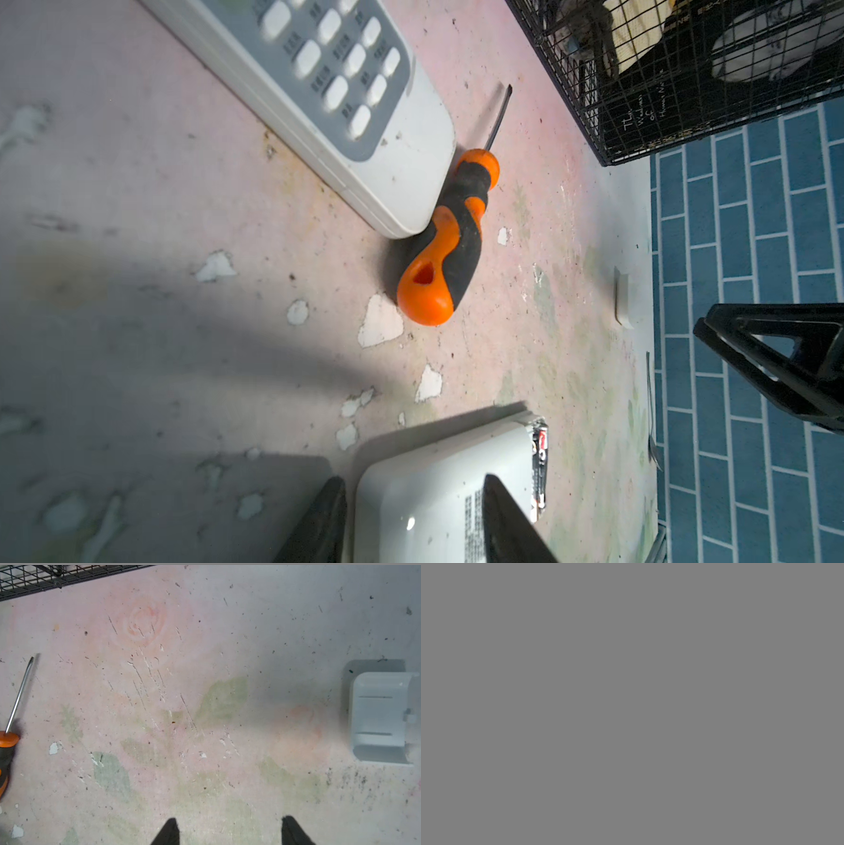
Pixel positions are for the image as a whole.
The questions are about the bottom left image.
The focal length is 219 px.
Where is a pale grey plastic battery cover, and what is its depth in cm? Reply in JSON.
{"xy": [378, 718], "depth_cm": 14.7}
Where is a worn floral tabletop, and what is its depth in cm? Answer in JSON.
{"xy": [214, 652], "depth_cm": 17.1}
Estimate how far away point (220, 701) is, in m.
0.172
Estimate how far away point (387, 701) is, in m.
0.145
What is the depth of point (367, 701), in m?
0.147
